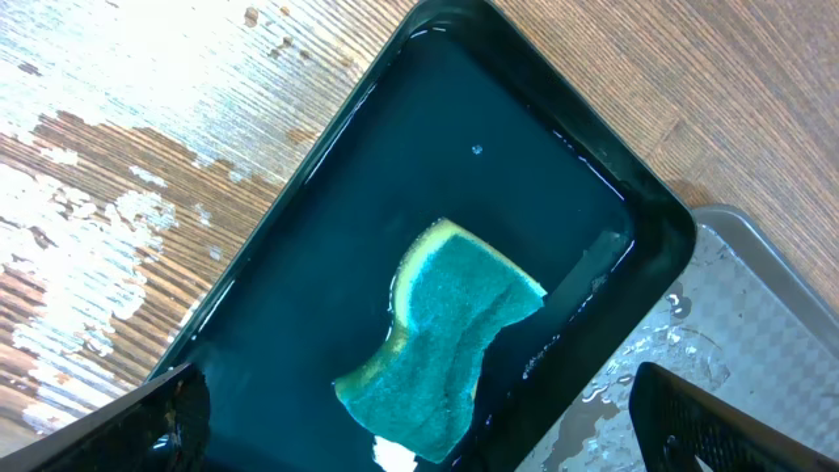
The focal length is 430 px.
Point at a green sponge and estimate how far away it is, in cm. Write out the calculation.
Location: (464, 293)
Edge pixels: (380, 435), (492, 248)
Size in the image = √((492 - 380)² + (435 - 248)²) = 218 px
Actual size ≈ 11.2 cm
Depth = focal length · actual size / size in the image = 430 · 11.2 / 218 = 22.1 cm
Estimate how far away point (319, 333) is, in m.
0.23
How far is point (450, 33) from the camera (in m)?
0.19
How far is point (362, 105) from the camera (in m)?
0.20
